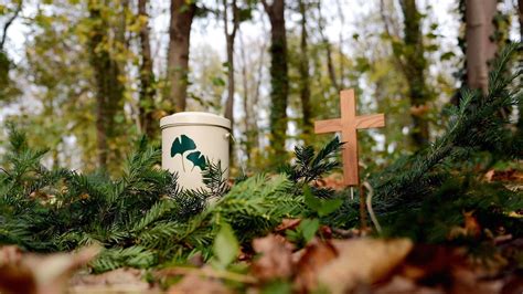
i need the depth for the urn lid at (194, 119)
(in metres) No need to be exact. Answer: Roughly 1.36 m
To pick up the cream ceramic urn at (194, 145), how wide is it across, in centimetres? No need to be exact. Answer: Roughly 20 cm
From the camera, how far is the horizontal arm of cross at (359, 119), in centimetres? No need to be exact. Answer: Roughly 136 cm
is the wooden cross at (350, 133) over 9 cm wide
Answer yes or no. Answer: Yes
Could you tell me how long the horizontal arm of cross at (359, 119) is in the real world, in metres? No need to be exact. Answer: Roughly 0.19 m
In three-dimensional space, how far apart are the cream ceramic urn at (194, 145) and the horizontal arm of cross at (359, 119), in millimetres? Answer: Roughly 456 mm
